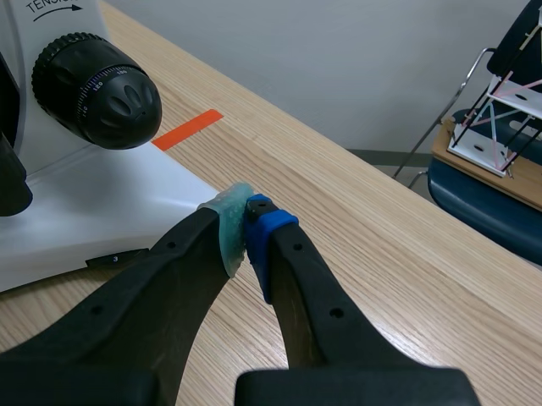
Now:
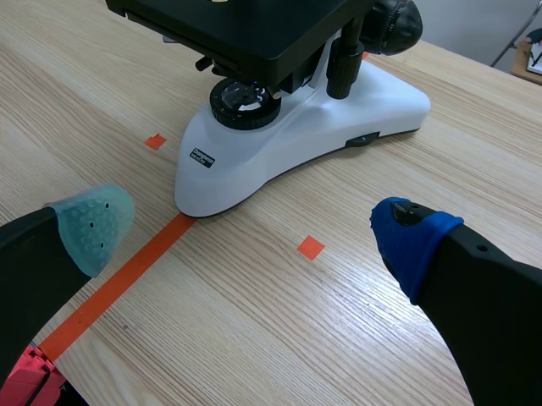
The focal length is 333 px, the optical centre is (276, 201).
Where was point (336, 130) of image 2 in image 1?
[43, 252]
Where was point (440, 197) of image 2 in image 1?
[212, 363]
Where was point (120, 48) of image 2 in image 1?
out of view
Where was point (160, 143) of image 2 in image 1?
out of view
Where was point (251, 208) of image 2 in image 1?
out of view
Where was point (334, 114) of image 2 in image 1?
[36, 227]
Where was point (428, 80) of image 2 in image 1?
[274, 168]
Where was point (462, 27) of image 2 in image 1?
[396, 98]
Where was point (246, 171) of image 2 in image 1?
out of view
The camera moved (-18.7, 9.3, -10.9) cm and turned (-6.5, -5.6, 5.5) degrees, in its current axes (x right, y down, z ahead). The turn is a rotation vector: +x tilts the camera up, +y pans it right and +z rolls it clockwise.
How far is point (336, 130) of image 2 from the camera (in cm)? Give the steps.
Same point in image 1: (43, 252)
Lens distortion: small
Without the rotation = (43, 252) rotated by (6.5, 5.6, -5.5) degrees = (95, 231)
Parallax in x = 95 - 336 = -241 px
Pixels from centre = 95 - 276 = -181 px
Depth = (focal length * move right - pixels from centre * move ahead) / parallax = (333 * (-18.7) - (-181) * (-10.9)) / (-241) = (-6227.1 - 1972.9) / (-241) = -8200 / (-241) = 34.0 cm
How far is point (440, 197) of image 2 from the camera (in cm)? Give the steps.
Same point in image 1: (212, 363)
Lens distortion: small
Without the rotation = (212, 363) rotated by (6.5, 5.6, -5.5) degrees = (260, 321)
Parallax in x = 260 - 440 = -180 px
Pixels from centre = 260 - 276 = -16 px
Depth = (focal length * move right - pixels from centre * move ahead) / parallax = (333 * (-18.7) - (-16) * (-10.9)) / (-180) = (-6227.1 - 174.4) / (-180) = -6401.5 / (-180) = 35.6 cm
